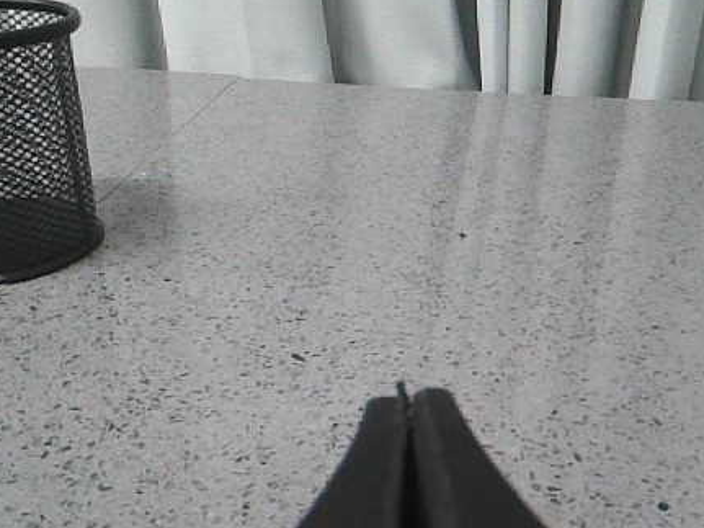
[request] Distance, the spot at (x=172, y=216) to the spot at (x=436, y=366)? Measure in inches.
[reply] 6.7 inches
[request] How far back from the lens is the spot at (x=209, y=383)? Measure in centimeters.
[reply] 26.9 centimeters
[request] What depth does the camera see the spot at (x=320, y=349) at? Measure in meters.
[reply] 0.287 meters
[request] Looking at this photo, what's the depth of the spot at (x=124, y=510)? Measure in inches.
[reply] 8.7 inches
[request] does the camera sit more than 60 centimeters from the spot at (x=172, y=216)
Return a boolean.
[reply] false
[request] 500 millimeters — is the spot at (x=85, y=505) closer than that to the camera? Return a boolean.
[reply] true
